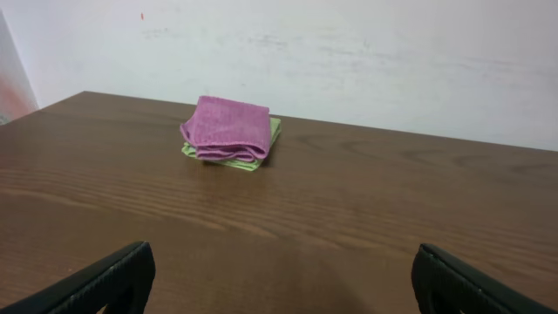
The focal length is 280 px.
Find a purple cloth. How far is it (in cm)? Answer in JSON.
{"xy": [227, 130], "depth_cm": 42.3}
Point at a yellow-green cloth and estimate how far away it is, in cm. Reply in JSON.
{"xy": [255, 165], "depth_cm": 43.7}
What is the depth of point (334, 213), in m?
0.368
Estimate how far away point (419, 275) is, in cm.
9.2
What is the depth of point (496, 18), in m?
0.506
